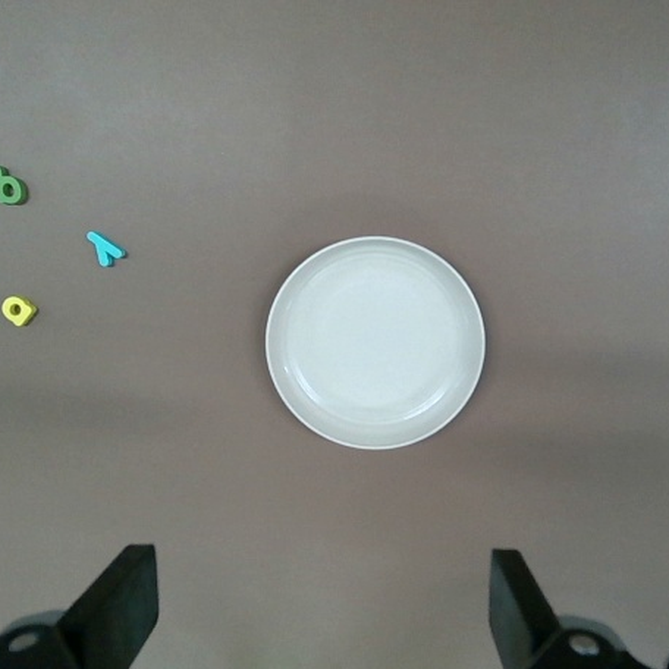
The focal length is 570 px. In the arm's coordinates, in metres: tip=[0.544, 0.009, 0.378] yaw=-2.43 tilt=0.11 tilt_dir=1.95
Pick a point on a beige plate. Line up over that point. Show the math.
Beige plate: pixel (374, 341)
Going straight down, the gripper lands at: (364, 330)
Gap right in the picture ≈ 0.010 m
Gap up in the picture ≈ -0.010 m
Picture right, in the arm's axes = (cos(yaw), sin(yaw)) = (cos(-2.43), sin(-2.43)) = (-0.757, -0.653)
Picture up, in the arm's axes = (-sin(yaw), cos(yaw)) = (0.653, -0.757)
Move = gap right × picture right + gap up × picture up = 0.010 × (-0.757, -0.653) + (-0.010) × (0.653, -0.757) = (-0.014, 0.001) m
New position = tip + move = (0.544, 0.009) + (-0.014, 0.001) = (0.530, 0.010) m
Length of the move = √((-0.014)² + 0.001²) = 0.014 m
Lined up already (within 0.02 m)? 0.014 < 0.02, so yes
